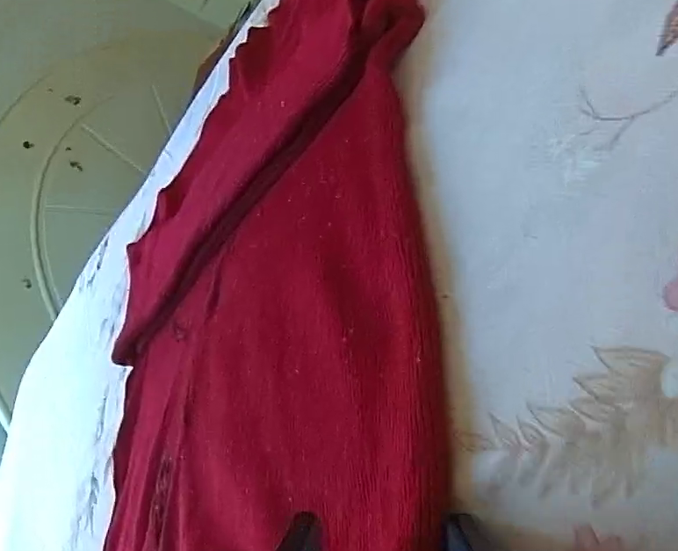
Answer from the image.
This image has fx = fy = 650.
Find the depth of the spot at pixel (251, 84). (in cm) Around 49.4 cm.
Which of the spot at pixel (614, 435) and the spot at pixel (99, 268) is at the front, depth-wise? The spot at pixel (614, 435).
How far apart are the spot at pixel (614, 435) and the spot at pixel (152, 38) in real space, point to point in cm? Around 250.2 cm.
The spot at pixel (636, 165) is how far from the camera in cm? Around 14.3 cm.
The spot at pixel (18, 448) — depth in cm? Around 92.7 cm.
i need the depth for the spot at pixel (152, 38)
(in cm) Around 231.0 cm.
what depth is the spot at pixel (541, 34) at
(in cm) Around 19.8 cm.
